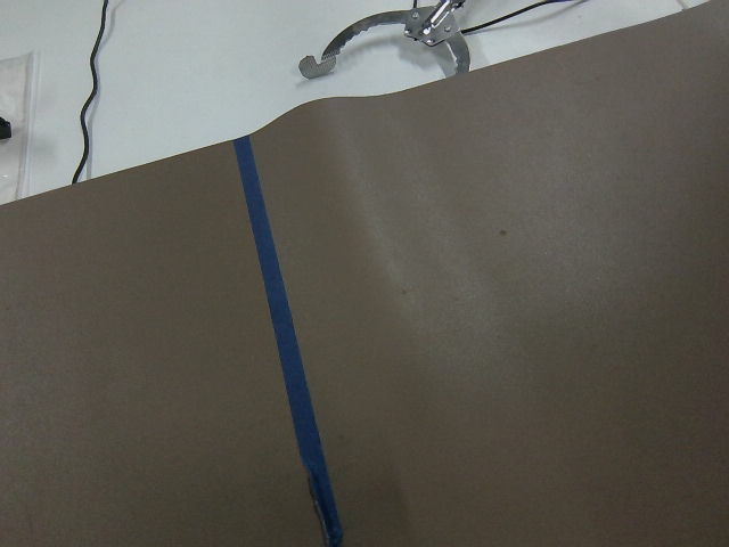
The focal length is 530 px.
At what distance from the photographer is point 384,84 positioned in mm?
481

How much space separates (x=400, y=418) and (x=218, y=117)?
1.170 feet

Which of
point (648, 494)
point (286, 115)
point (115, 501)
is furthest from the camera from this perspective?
point (286, 115)

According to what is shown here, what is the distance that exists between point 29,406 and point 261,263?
0.133m

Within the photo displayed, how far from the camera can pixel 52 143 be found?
1.612ft

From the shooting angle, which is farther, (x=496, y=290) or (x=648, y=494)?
(x=496, y=290)

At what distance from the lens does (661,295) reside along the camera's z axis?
0.250m

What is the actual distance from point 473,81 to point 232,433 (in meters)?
0.246

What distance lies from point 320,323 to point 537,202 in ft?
0.430

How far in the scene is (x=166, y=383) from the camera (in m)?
0.257

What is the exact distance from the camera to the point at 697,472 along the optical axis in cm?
21.3

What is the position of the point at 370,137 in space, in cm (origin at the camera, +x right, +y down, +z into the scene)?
(0.3, -8.3, 31.4)

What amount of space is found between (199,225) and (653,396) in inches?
9.56

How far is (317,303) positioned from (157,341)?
0.083m

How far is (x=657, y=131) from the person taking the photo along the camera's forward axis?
11.63 inches

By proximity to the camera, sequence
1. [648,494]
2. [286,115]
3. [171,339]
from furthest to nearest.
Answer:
1. [286,115]
2. [171,339]
3. [648,494]

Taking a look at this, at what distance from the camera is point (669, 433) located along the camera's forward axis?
8.72 inches

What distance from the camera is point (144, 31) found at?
0.555 meters

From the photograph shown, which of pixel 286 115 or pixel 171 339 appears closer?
pixel 171 339

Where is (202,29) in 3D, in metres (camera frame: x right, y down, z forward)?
(-0.168, -0.255, 0.546)

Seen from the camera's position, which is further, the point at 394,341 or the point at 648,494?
the point at 394,341

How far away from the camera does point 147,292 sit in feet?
0.926

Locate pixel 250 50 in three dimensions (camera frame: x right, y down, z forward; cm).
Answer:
(-11.3, -22.3, 52.2)
